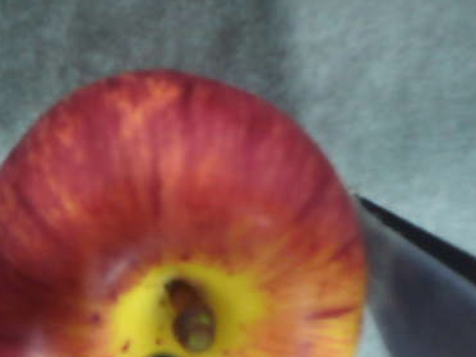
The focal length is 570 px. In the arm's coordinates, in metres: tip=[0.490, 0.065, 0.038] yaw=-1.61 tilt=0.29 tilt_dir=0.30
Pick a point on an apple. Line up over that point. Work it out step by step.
Apple: pixel (165, 217)
Going straight down, the gripper lands at: (153, 208)
Error right in the picture ~ 0.006 m
Error up in the picture ~ 0.011 m
Picture right, in the arm's axes = (cos(yaw), sin(yaw)) = (cos(-1.61), sin(-1.61)) = (-0.039, -0.999)
Picture up, in the arm's axes = (-sin(yaw), cos(yaw)) = (0.999, -0.039)
Move = error right * picture right + error up * picture up = 0.006 * (-0.039, -0.999) + 0.011 * (0.999, -0.039) = (0.011, -0.006) m
Target = tip + move = (0.490, 0.065) + (0.011, -0.006) = (0.501, 0.059) m
Distance to move = sqrt(0.011**2 + (-0.006)**2) = 0.013 m
Lined up before moving (within 0.02 m)? 0.013 < 0.02, so yes
